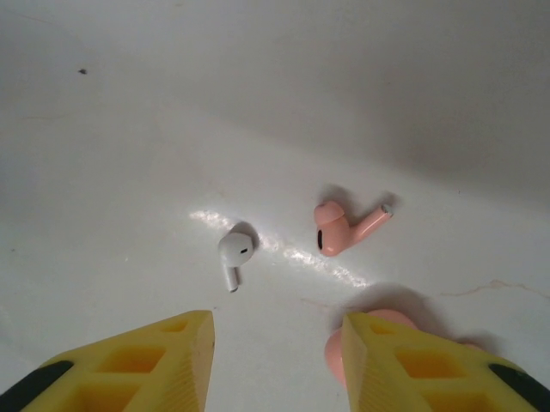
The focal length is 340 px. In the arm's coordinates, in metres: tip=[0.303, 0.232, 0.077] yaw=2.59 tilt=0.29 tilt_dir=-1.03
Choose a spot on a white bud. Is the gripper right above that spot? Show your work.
White bud: at (235, 249)
Going straight down, the gripper lands at: (313, 238)
Offset right in the picture ≈ -0.036 m
Offset up in the picture ≈ -0.009 m
Picture right, in the arm's axes = (cos(yaw), sin(yaw)) = (cos(2.59), sin(2.59)) = (-0.852, 0.524)
Picture up, in the arm's axes = (-sin(yaw), cos(yaw)) = (-0.524, -0.852)
Move = offset right × picture right + offset up × picture up = -0.036 × (-0.852, 0.524) + (-0.009) × (-0.524, -0.852) = (0.035, -0.011) m
New position = tip + move = (0.303, 0.232) + (0.035, -0.011) = (0.338, 0.221) m
Length of the move = √(0.035² + (-0.011)²) = 0.037 m
Lined up (within 0.02 m)? 0.037 ≥ 0.02, so no
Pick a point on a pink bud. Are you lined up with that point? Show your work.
Pink bud: at (340, 230)
Going straight down, the gripper lands at: (313, 238)
Offset right in the picture ≈ 0.013 m
Offset up in the picture ≈ 0.010 m
Picture right, in the arm's axes = (cos(yaw), sin(yaw)) = (cos(2.59), sin(2.59)) = (-0.852, 0.524)
Picture up, in the arm's axes = (-sin(yaw), cos(yaw)) = (-0.524, -0.852)
Move = offset right × picture right + offset up × picture up = 0.013 × (-0.852, 0.524) + 0.010 × (-0.524, -0.852) = (-0.016, -0.002) m
New position = tip + move = (0.303, 0.232) + (-0.016, -0.002) = (0.287, 0.230) m
Length of the move = √((-0.016)² + (-0.002)²) = 0.016 m
Lined up (within 0.02 m)? 0.016 < 0.02, so yes
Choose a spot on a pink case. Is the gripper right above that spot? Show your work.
Pink case: at (333, 354)
Going straight down, the gripper lands at: (313, 238)
Offset right in the picture ≈ 0.014 m
Offset up in the picture ≈ -0.049 m
Picture right, in the arm's axes = (cos(yaw), sin(yaw)) = (cos(2.59), sin(2.59)) = (-0.852, 0.524)
Picture up, in the arm's axes = (-sin(yaw), cos(yaw)) = (-0.524, -0.852)
Move = offset right × picture right + offset up × picture up = 0.014 × (-0.852, 0.524) + (-0.049) × (-0.524, -0.852) = (0.014, 0.049) m
New position = tip + move = (0.303, 0.232) + (0.014, 0.049) = (0.317, 0.281) m
Length of the move = √(0.014² + 0.049²) = 0.051 m
Lined up (within 0.02 m)? 0.051 ≥ 0.02, so no
